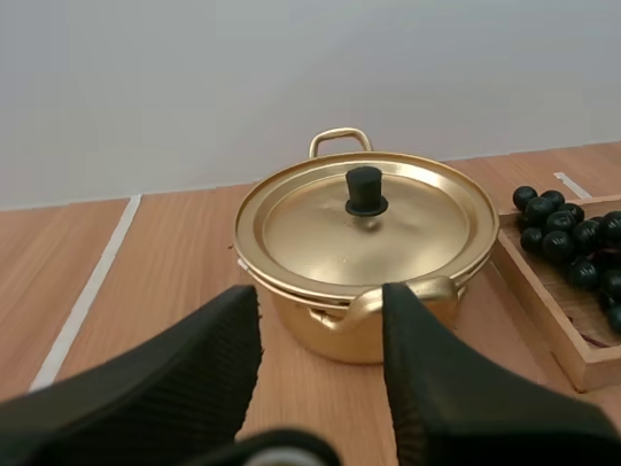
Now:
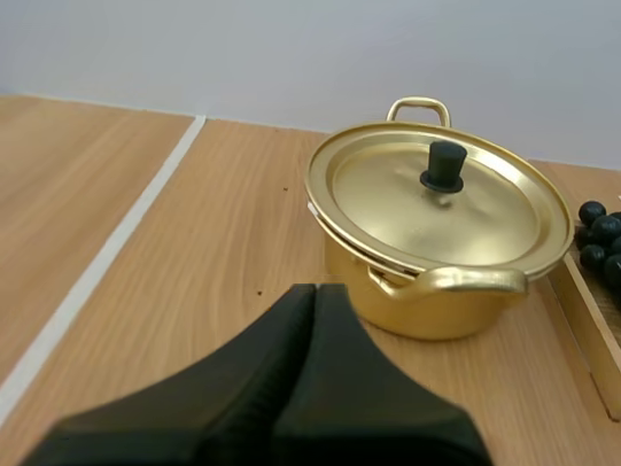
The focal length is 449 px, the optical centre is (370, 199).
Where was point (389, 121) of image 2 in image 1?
[310, 158]
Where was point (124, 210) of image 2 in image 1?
[68, 310]
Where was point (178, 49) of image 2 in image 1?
[96, 136]
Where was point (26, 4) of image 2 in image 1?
out of view
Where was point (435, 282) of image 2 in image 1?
[365, 307]
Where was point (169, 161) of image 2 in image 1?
[108, 248]
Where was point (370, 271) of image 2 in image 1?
[311, 311]
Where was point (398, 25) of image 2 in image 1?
[304, 65]
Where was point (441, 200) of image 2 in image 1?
[369, 224]
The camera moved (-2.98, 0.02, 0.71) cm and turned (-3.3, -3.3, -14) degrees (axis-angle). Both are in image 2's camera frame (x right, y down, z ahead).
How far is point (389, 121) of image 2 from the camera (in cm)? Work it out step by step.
Match in image 1: (310, 158)
Lens distortion: small
Corrected for the turn = (310, 158) rotated by (3.3, 3.3, 14) degrees = (350, 122)
Disparity in x = 350 − 389 = -39 px
Pixels from centre = 350 − 370 = -20 px
Depth = (focal length × move right − pixels from centre × move ahead) / disparity = (449 × (-2.98) − (-20) × 0.71) / (-39) = (-1338.02 − (-14.2)) / (-39) = -1323.82 / (-39) = 33.9 cm
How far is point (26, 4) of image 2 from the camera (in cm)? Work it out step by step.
Match in image 1: out of view, so can't triangulate
Depth by eye ≈ 41.7 cm
